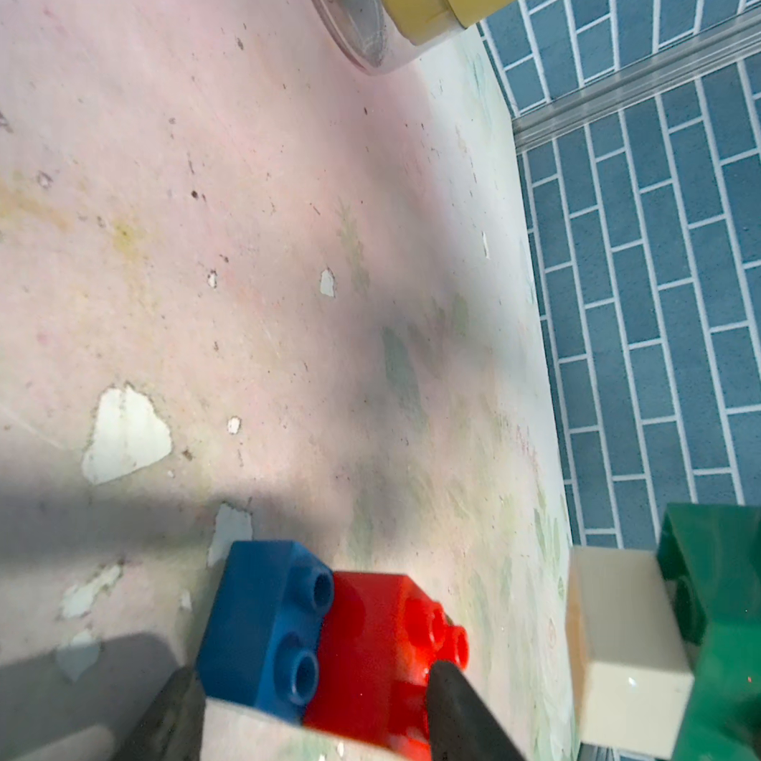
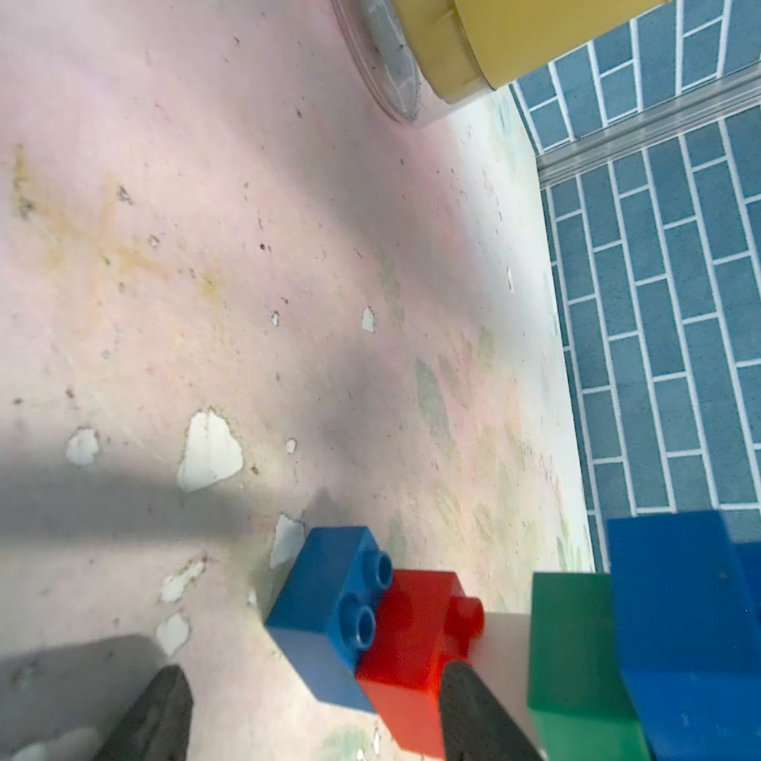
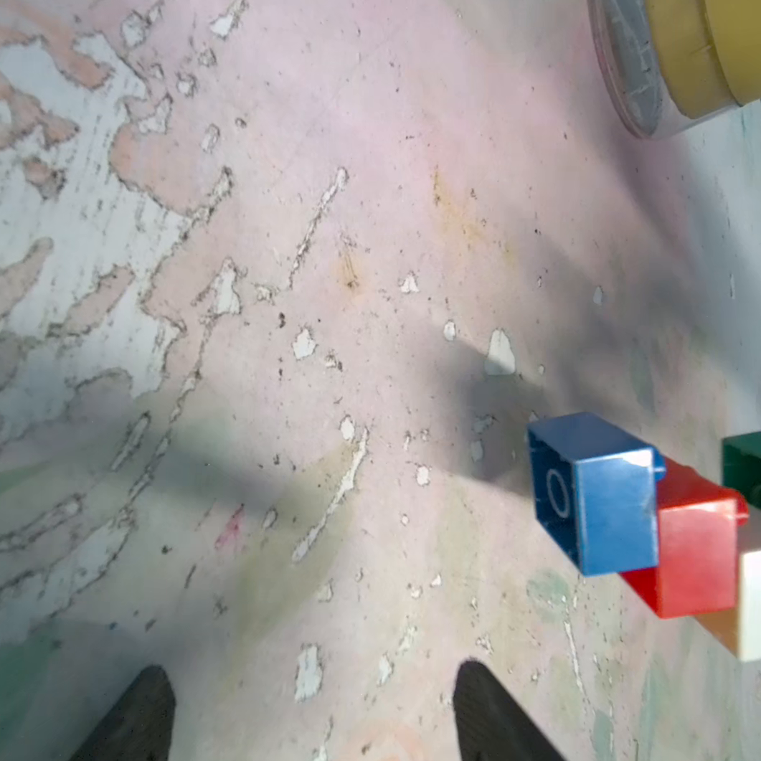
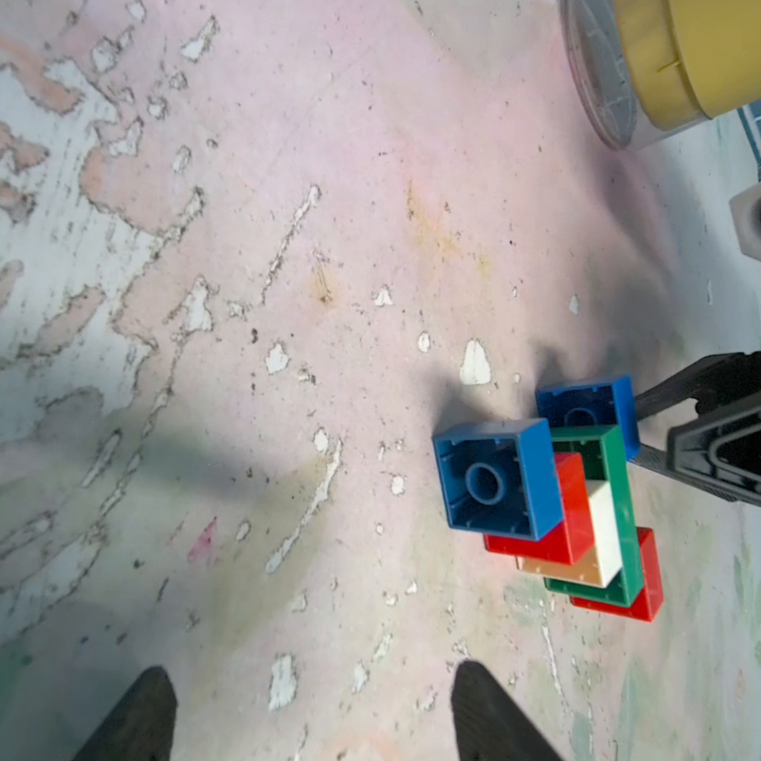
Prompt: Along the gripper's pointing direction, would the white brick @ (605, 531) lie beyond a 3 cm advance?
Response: Yes

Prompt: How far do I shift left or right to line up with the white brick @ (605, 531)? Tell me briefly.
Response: Should be 10.4 cm to the right.

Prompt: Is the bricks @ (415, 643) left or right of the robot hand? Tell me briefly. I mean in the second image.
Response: From what I can see, right.

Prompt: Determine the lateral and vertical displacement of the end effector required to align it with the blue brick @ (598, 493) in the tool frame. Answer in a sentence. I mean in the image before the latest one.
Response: Go 6.4 cm to the right and 2.0 cm up.

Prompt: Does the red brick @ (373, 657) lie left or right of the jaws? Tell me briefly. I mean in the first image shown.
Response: Right, judging by the image.

